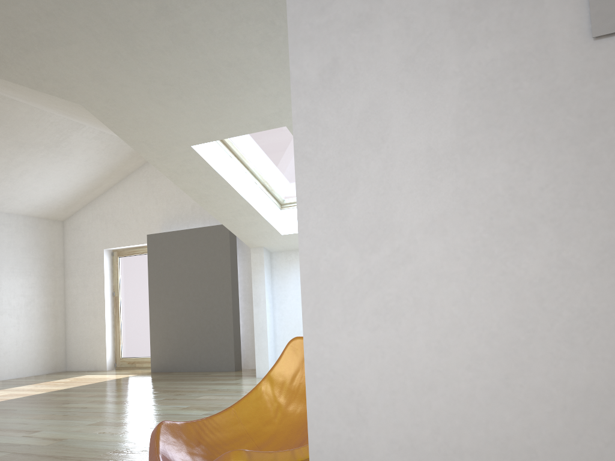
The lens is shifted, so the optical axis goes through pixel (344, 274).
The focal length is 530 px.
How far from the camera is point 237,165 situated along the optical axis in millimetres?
5893

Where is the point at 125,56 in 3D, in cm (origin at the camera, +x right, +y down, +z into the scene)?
(-171, -171, 417)

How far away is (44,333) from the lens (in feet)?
30.8

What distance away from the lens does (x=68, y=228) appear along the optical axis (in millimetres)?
9883

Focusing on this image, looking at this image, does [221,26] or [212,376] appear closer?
[221,26]

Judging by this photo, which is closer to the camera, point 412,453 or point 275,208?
point 412,453

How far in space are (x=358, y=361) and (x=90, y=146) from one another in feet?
28.5

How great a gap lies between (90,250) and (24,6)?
6.44m

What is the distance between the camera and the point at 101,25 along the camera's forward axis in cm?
391

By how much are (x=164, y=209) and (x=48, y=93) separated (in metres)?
4.42

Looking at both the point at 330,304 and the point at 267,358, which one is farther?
the point at 267,358

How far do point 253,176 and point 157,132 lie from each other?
4.48 ft

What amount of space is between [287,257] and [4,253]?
17.0 feet

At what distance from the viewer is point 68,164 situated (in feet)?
27.5

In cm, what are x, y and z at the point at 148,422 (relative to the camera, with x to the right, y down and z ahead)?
(-157, 119, 429)

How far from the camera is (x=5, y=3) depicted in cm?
381

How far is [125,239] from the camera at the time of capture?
9332 millimetres

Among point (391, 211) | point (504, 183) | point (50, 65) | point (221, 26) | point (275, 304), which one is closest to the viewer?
point (504, 183)

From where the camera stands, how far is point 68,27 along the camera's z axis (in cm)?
395

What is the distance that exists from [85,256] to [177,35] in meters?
6.87

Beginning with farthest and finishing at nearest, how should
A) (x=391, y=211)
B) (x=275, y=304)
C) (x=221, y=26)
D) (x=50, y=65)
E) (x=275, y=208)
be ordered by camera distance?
(x=275, y=304), (x=275, y=208), (x=50, y=65), (x=221, y=26), (x=391, y=211)

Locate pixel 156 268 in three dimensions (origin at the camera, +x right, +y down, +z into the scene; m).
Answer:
(-3.04, -0.10, 8.63)

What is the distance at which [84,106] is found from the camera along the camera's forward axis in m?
4.76
